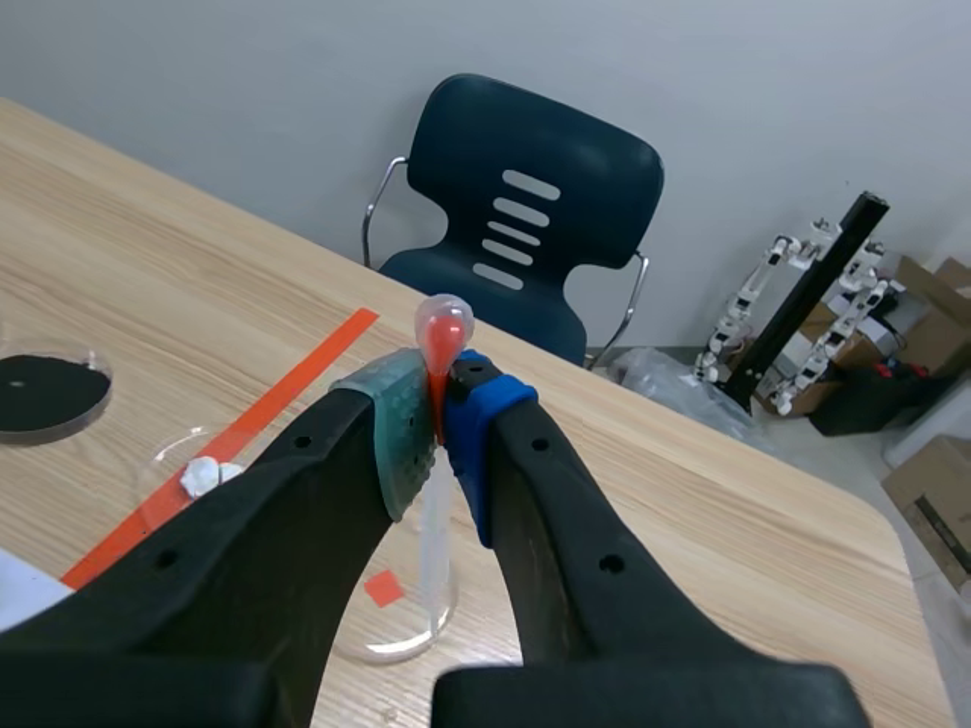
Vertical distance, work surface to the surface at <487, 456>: 27 cm.
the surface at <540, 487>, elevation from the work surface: 28 cm.
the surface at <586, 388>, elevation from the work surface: 0 cm.
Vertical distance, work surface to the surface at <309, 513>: 27 cm.
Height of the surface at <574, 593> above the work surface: 29 cm.
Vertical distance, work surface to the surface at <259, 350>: 0 cm.
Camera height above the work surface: 34 cm.
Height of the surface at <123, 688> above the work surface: 29 cm.
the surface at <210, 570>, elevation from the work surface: 28 cm.
